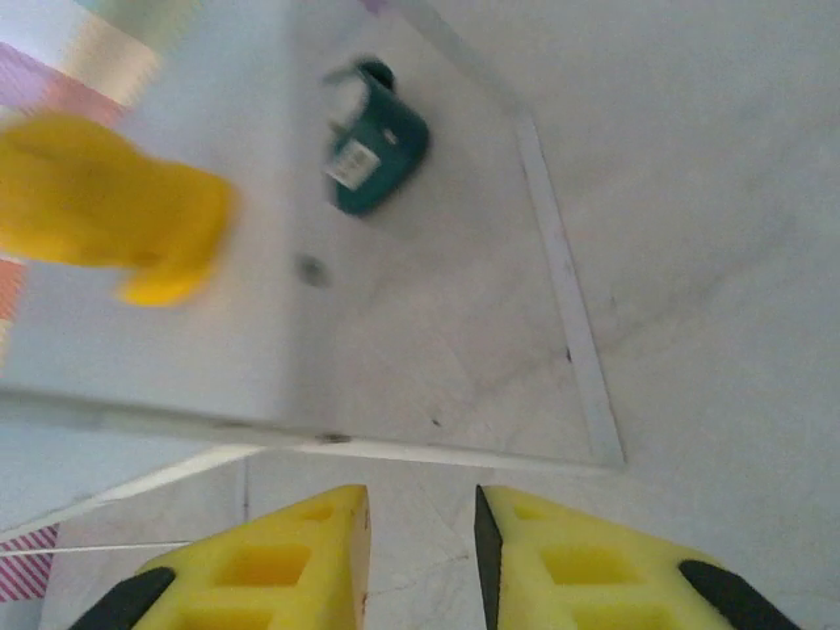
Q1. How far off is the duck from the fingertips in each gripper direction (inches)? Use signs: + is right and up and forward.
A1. [-2.8, 1.7, 1.8]

